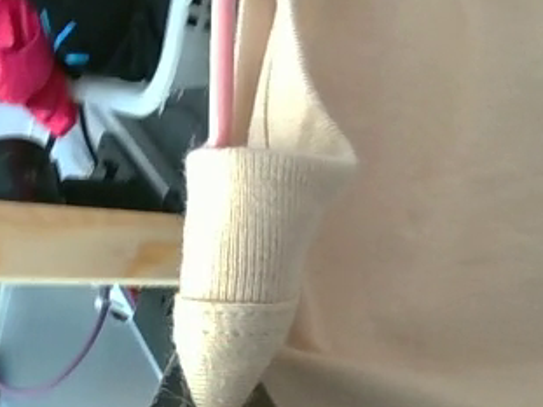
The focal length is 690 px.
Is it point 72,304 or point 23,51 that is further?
point 72,304

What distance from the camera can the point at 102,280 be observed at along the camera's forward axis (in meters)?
0.218

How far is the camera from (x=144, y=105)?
377 millimetres

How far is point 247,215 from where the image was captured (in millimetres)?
98

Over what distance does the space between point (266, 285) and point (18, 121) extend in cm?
80.1

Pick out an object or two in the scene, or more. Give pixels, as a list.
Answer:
- beige cotton t-shirt (533,107)
- pink wire hanger (227,2)

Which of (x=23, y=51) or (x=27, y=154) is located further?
(x=27, y=154)

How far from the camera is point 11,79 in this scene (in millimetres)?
414

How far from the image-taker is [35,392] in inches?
30.29

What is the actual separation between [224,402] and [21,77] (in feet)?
1.176

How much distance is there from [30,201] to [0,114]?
37.4 cm

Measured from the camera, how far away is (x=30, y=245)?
20.3 cm

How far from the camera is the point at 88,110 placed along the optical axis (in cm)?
69.3

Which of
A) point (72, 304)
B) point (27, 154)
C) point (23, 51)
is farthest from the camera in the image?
point (72, 304)

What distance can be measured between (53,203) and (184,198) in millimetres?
103

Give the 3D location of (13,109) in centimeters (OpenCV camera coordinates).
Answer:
(-31.1, -11.3, 81.7)

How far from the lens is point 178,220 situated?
238mm

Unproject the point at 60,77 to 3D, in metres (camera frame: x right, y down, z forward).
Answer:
(-0.130, -0.077, 0.421)
